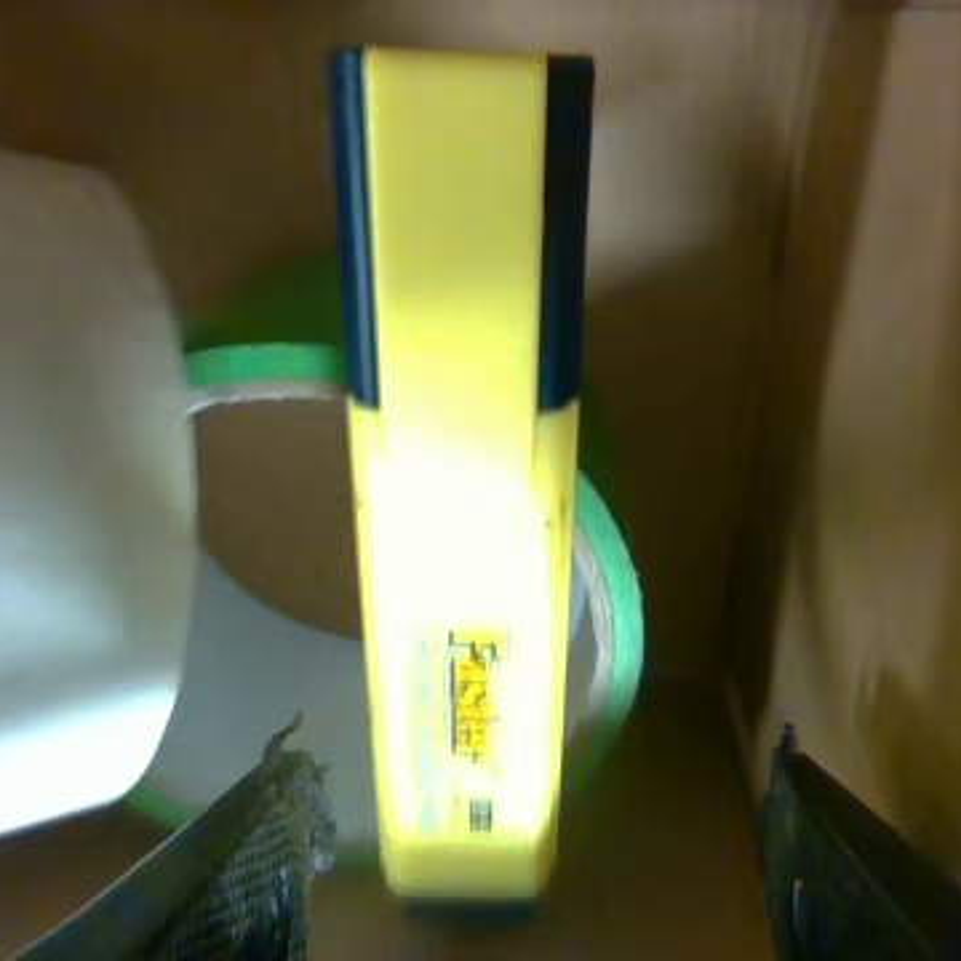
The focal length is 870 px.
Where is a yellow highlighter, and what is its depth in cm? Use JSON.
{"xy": [457, 124], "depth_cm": 7.1}
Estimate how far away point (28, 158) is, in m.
0.100
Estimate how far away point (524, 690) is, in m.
0.104
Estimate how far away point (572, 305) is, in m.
0.081
